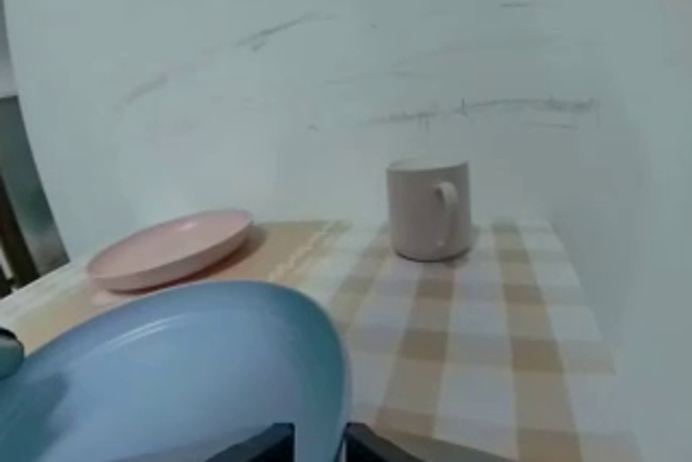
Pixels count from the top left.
the mug distance from viewpoint: 28.2cm
the plate at pixel (163,250) camera distance: 51.3cm
the mug span across: 7.7cm
